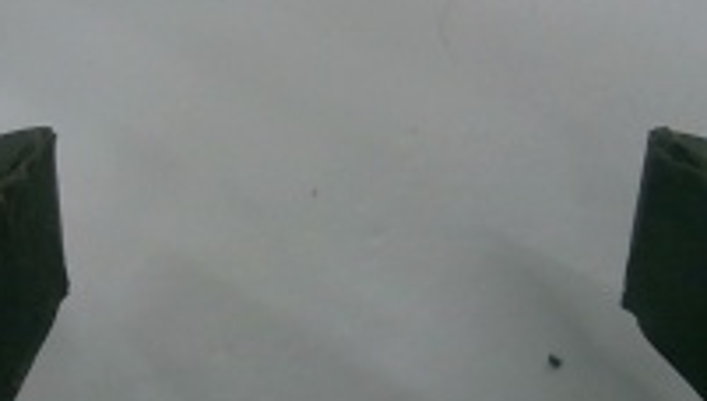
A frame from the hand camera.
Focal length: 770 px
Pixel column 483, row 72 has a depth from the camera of 5 in.
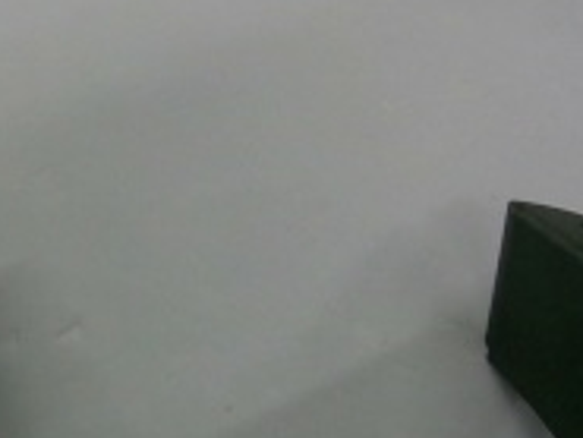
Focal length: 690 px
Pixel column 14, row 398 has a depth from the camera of 4 in.
